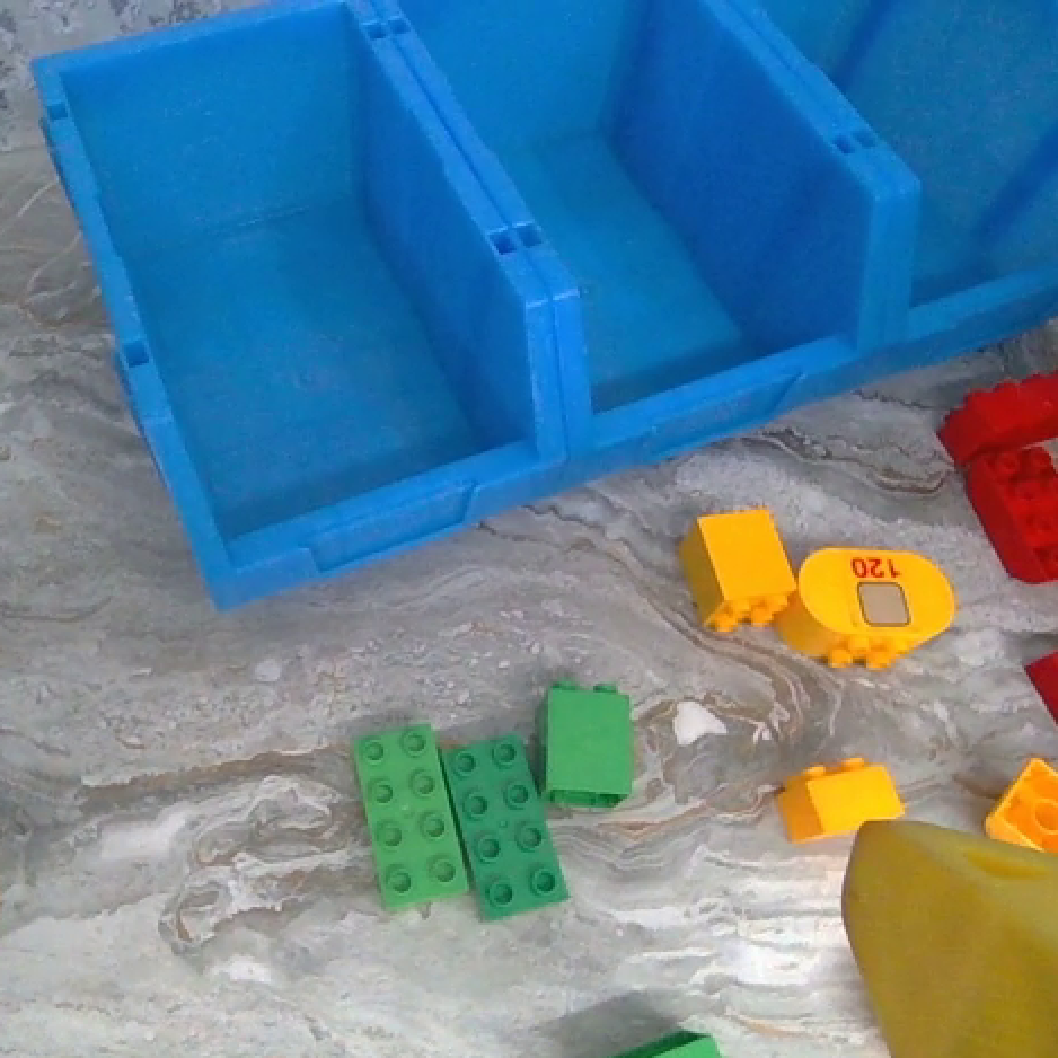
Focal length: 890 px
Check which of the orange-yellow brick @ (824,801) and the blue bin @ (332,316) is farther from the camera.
the blue bin

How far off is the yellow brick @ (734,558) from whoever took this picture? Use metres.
0.367 m

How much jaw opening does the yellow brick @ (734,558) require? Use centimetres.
4.0 cm

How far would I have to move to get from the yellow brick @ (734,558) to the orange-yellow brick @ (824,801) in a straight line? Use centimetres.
10.0 cm

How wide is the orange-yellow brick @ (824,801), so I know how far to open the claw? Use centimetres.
2.3 cm

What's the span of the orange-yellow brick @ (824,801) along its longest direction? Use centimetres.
4.1 cm

